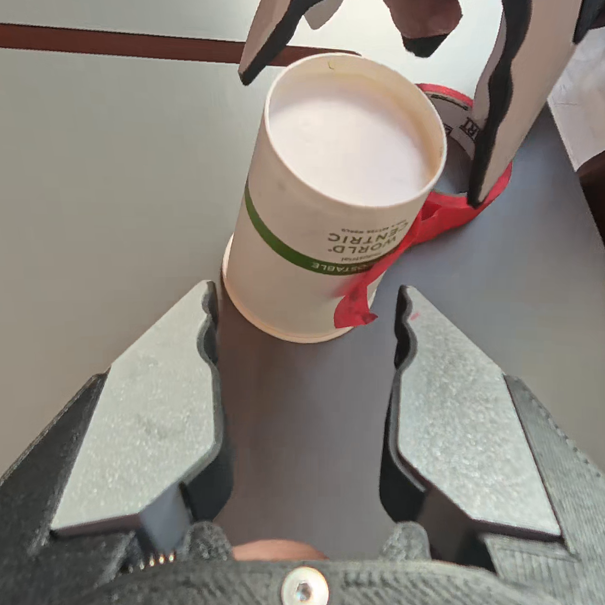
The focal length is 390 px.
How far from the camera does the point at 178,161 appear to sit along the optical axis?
241 mm

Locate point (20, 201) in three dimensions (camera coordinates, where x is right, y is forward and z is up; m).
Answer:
(-0.152, 0.215, 0.054)

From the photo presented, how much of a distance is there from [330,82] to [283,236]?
5.5cm

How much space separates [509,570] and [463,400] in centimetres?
3.4

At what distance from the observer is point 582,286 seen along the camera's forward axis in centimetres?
26.3

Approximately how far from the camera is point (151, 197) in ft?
0.755

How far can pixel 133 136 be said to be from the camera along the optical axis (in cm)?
24.2

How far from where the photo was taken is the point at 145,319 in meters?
0.205

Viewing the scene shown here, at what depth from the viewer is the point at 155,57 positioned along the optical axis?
0.267m

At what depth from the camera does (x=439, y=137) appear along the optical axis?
13.3 cm

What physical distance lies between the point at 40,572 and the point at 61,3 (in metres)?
0.338

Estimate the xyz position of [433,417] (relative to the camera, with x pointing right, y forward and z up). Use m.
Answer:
(0.027, 0.078, -0.024)

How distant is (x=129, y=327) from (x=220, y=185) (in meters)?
0.101

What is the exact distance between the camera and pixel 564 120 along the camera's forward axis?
6.169ft

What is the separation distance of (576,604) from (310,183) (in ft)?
0.358

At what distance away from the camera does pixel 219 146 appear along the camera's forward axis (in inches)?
9.86

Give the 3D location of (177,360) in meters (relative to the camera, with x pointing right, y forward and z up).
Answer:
(-0.030, 0.094, -0.014)
